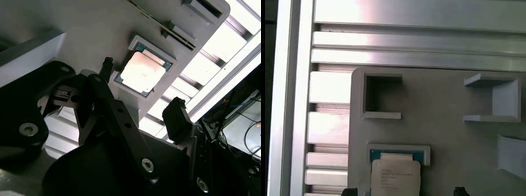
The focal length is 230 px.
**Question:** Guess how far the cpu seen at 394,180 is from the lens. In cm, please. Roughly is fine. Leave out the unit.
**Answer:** 19

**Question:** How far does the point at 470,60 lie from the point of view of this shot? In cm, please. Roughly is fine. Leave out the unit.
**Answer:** 23

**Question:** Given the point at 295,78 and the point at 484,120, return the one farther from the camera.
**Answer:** point at 295,78

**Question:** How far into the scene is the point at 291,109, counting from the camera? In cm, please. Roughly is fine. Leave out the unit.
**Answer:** 22

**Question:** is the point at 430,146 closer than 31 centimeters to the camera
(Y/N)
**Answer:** Y.

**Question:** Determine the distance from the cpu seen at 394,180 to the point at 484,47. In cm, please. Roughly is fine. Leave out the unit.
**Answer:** 16

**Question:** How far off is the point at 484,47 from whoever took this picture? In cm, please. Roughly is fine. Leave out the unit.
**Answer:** 23

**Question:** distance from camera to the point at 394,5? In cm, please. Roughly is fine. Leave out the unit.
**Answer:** 23

